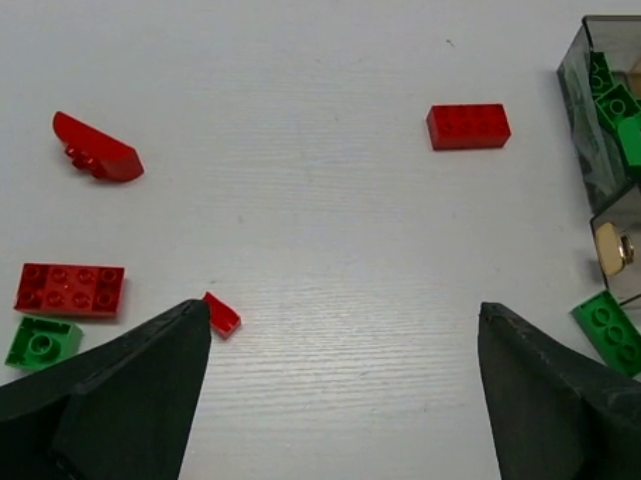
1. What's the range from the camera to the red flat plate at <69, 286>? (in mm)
Approximately 368 millimetres
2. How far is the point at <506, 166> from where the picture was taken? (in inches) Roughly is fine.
Approximately 18 inches
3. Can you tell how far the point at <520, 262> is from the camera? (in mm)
Approximately 424 millimetres
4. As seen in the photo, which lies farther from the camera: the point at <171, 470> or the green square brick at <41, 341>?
The green square brick at <41, 341>
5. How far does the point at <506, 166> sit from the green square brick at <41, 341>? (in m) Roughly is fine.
Approximately 0.37 metres
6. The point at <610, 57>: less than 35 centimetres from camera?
No
